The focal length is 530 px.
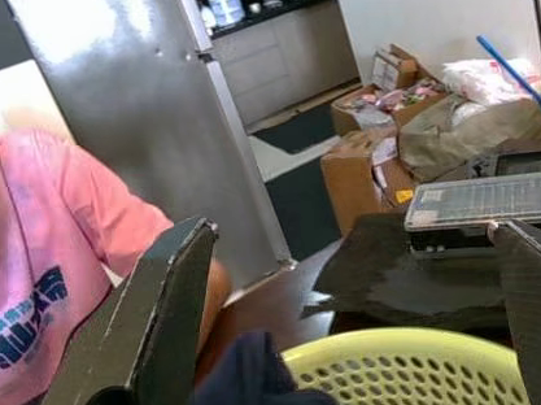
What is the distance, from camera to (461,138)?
167.0 cm

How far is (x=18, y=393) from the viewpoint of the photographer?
0.688m

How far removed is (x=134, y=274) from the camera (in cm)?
9.0

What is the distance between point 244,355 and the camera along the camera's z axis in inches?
15.04

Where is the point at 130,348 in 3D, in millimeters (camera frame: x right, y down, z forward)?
(-19, 20, 75)

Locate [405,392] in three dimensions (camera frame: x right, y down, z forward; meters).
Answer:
(0.095, 0.133, 0.374)

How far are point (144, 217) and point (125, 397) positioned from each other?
2.186 ft

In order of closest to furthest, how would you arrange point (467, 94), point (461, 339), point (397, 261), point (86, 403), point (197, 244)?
point (86, 403)
point (197, 244)
point (461, 339)
point (397, 261)
point (467, 94)

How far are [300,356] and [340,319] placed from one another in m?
0.159

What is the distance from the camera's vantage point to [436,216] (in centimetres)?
55.1

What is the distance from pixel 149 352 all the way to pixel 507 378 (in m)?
0.301

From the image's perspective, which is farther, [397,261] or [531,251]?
[397,261]

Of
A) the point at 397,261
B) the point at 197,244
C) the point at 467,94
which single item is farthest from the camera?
the point at 467,94

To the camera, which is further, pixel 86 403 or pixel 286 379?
pixel 286 379

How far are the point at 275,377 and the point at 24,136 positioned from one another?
47.1 centimetres

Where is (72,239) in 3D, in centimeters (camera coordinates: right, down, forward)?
(-24.5, 4.5, 69.3)

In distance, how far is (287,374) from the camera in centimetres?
38.0

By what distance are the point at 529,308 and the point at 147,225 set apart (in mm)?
658

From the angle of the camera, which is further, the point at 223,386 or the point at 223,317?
the point at 223,317

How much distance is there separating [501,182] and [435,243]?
0.331ft

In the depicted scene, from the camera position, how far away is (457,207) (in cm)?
55.2

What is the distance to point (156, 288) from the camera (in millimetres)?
85

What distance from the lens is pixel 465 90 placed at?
1.768 m
